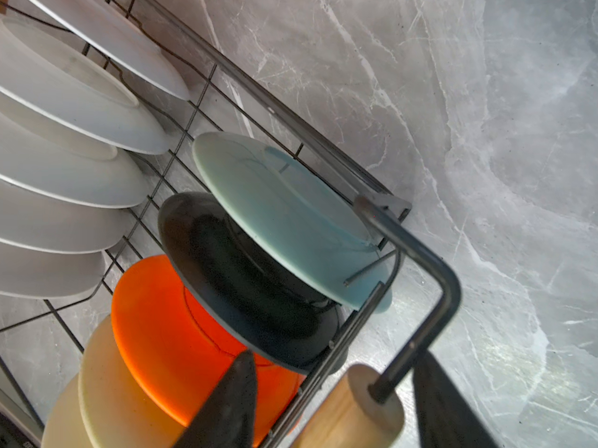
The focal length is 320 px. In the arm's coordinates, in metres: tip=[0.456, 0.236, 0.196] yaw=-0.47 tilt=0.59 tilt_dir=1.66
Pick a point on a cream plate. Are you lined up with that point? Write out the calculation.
Cream plate: at (21, 60)
Spot straight below the gripper: (336, 367)
Offset right in the image ≈ -0.241 m
Offset up in the image ≈ 0.134 m
Image right, in the arm's axes = (cos(yaw), sin(yaw)) = (cos(-0.47), sin(-0.47)) = (0.892, -0.453)
Image up, in the arm's axes = (-sin(yaw), cos(yaw)) = (0.453, 0.892)
Move = offset right × image right + offset up × image up = -0.241 × (0.892, -0.453) + 0.134 × (0.453, 0.892) = (-0.154, 0.229) m
Goal = tip + move = (0.456, 0.236) + (-0.154, 0.229) = (0.302, 0.465) m
Distance to move = √((-0.154)² + 0.229²) = 0.276 m
Lined up (within 0.02 m)? 0.276 ≥ 0.02, so no
